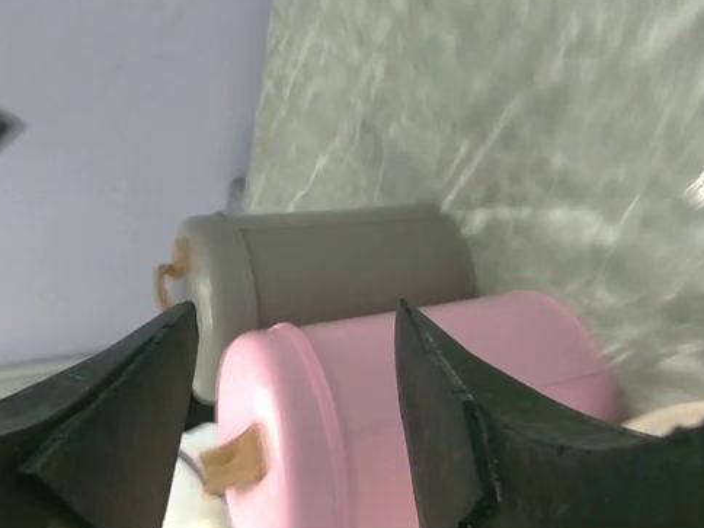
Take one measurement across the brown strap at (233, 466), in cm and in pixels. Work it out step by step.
Physical span ≈ 1.9 cm
Edge pixels: (228, 443), (238, 488)
Span in the image = sqrt((238 - 228)^2 + (488 - 443)^2) = 46 px
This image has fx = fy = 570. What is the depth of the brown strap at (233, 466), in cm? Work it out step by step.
Depth = focal length * physical span / span in the image = 570 * 1.9 / 46 = 23.5 cm
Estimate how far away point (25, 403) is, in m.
0.083
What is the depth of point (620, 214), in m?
0.252
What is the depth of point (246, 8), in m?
0.634
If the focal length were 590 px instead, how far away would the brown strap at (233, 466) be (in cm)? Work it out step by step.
Depth = focal length * physical span / span in the image = 590 * 1.9 / 46 = 24.4 cm
